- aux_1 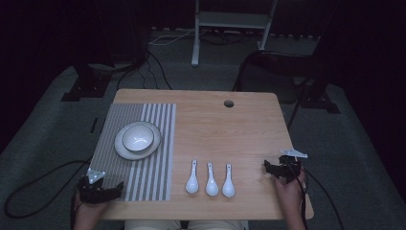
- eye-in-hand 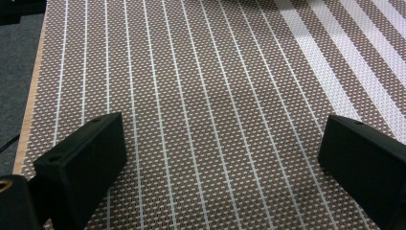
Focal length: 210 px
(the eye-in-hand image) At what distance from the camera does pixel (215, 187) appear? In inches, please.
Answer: 3.6 in
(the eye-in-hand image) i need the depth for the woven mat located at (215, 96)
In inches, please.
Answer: 4.3 in
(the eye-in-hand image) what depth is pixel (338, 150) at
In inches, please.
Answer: 3.0 in
